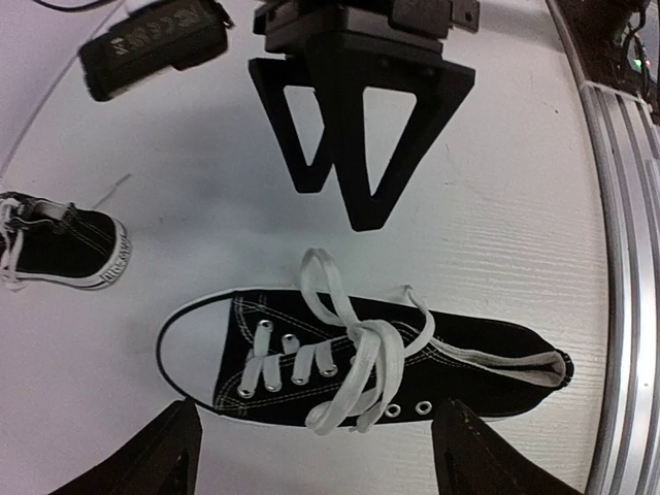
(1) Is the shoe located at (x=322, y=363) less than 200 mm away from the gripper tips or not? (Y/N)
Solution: Y
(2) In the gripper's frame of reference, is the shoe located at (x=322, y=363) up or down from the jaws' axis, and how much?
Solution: 45 mm down
